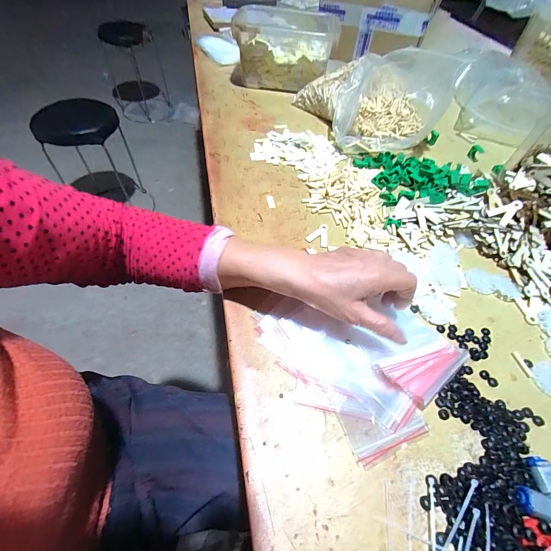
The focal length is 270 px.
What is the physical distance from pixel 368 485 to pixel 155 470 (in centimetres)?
23.3

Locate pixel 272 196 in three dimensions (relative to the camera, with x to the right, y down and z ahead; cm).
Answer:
(-0.6, -13.1, 45.3)

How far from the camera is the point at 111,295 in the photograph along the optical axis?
43.00 inches

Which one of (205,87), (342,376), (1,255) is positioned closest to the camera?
(1,255)

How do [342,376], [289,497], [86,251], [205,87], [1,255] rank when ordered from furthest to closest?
[205,87] > [342,376] > [86,251] > [289,497] > [1,255]

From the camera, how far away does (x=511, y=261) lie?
0.393m

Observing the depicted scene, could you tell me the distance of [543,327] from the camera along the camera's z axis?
345mm

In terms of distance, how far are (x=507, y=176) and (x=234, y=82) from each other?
623 mm

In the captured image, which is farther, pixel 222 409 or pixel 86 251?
pixel 222 409

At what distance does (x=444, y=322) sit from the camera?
339 millimetres

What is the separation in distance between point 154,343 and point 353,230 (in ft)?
2.872

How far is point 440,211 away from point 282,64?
19.43 inches

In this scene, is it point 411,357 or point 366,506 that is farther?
point 411,357

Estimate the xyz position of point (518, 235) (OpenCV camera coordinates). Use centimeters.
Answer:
(36.3, -6.0, 41.0)

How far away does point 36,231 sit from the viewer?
8.17 inches

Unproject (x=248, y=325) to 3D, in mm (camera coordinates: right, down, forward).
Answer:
(-31, 58, 317)

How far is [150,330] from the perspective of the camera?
1.030 m

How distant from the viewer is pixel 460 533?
221 millimetres

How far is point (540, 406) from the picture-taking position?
0.957ft

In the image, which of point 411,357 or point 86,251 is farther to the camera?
point 411,357

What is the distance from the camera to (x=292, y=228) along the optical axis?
1.366 ft

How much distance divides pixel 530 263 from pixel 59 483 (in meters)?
0.576

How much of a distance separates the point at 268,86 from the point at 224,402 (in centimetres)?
69.4
